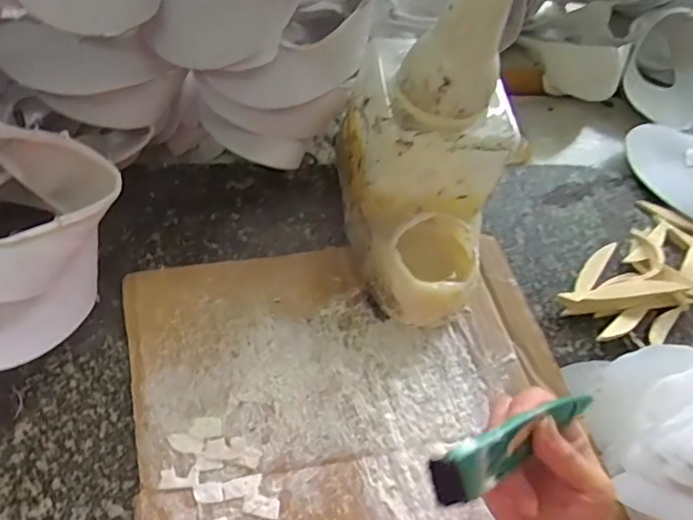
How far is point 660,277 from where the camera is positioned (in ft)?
1.764

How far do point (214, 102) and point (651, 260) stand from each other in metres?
0.392

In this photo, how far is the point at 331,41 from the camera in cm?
49.0

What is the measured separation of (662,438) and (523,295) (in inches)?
5.38

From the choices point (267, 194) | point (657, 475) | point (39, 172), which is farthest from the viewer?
point (267, 194)

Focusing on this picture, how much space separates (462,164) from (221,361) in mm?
229

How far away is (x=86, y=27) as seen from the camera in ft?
1.304

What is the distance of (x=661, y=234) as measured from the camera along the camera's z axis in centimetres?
55.9

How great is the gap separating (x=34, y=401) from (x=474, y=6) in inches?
15.71

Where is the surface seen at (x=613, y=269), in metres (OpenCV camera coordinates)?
(0.227, 0.008, 0.545)

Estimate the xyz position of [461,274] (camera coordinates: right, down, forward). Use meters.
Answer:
(0.086, 0.011, 0.470)

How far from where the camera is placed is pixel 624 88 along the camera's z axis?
0.671m

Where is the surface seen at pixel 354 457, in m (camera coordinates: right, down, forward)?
(0.003, 0.138, 0.403)

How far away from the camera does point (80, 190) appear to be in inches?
15.43

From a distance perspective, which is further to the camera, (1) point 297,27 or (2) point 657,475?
(1) point 297,27

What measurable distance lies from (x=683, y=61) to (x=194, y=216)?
0.579m

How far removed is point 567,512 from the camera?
34.8cm

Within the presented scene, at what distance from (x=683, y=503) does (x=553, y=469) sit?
0.416 feet

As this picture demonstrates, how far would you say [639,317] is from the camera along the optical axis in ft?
1.681

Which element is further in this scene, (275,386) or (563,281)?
(563,281)

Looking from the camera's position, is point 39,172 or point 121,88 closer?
point 39,172

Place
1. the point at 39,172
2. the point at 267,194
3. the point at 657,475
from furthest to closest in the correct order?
the point at 267,194
the point at 657,475
the point at 39,172

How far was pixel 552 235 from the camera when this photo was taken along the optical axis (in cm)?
55.4
